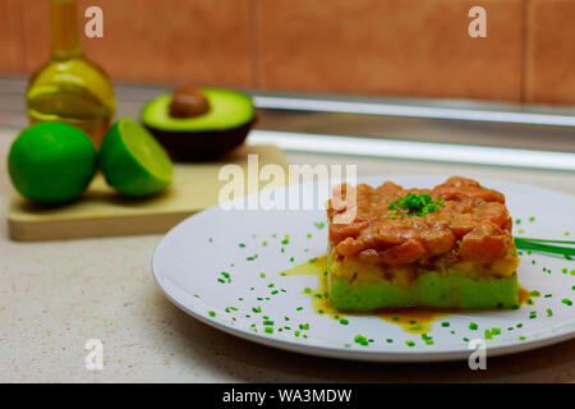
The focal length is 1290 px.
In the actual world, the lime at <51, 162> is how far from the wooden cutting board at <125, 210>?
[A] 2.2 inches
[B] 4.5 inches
A
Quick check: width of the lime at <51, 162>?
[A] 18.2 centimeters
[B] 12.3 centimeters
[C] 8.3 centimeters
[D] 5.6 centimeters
D
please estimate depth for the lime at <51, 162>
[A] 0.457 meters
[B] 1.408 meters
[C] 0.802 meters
C
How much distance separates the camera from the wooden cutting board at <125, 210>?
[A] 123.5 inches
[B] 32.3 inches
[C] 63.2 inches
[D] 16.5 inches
B
